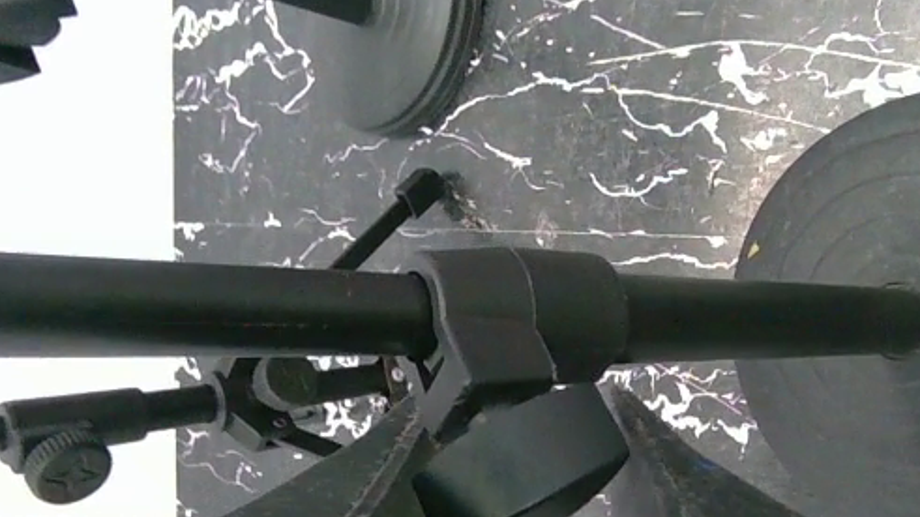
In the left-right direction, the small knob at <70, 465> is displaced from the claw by 13.2 cm left.
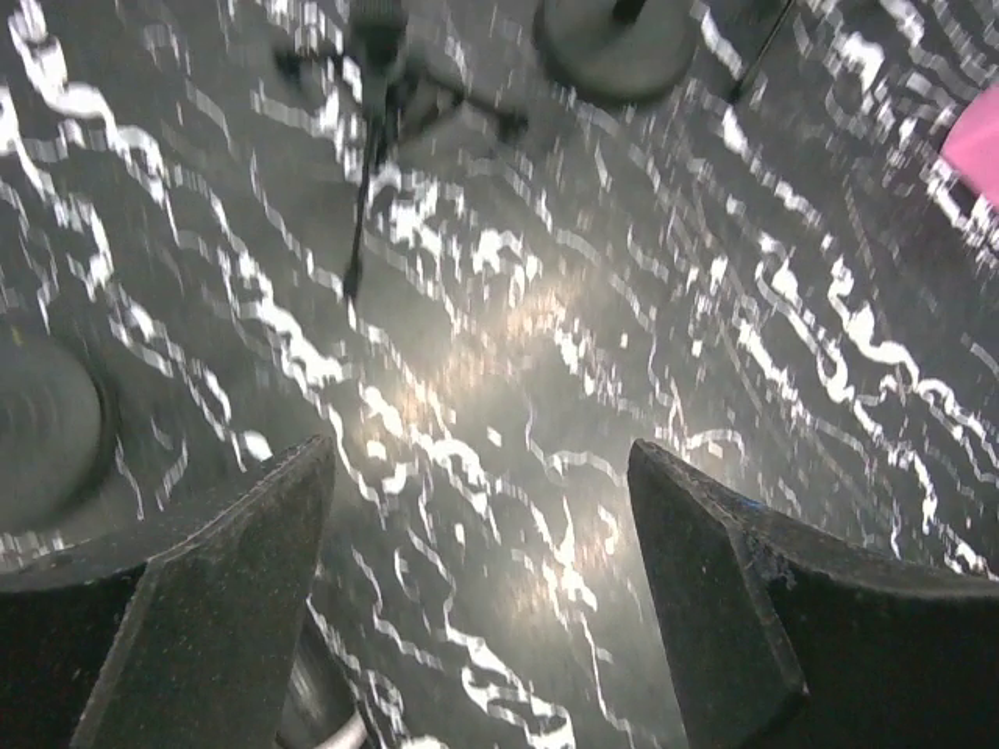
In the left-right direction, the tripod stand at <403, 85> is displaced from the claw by 4.0 cm left.
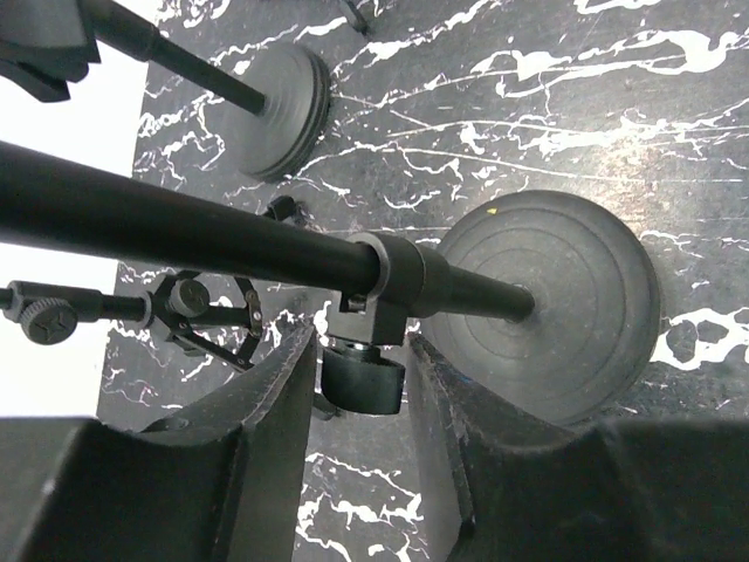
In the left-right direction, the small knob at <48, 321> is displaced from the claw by 14.3 cm left.
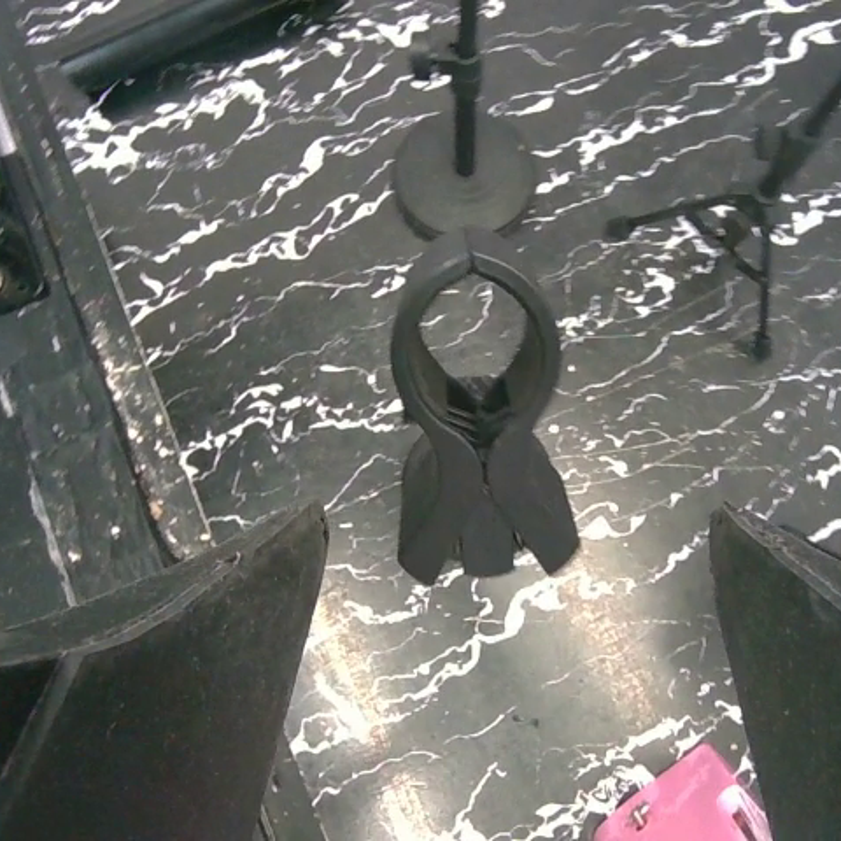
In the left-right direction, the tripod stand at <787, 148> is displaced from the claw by 15.5 cm right.
